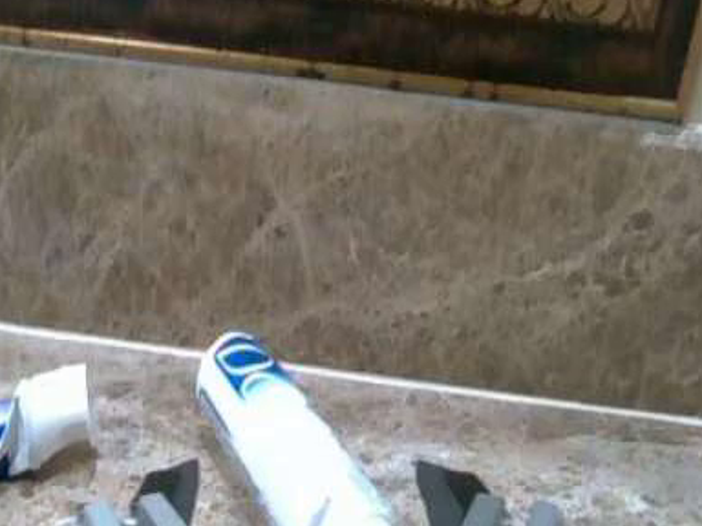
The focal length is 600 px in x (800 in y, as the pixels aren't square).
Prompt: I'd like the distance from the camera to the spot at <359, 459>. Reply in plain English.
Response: The camera is separated from the spot at <359, 459> by 28.7cm.

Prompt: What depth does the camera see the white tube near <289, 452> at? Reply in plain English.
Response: From the lens, the white tube near <289, 452> is about 22.2cm away.

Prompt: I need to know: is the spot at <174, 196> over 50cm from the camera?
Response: No

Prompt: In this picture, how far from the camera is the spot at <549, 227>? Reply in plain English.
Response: Relative to the camera, the spot at <549, 227> sits at a depth of 33.1cm.

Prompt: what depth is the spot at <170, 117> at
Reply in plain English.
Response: The camera is separated from the spot at <170, 117> by 30.8cm.

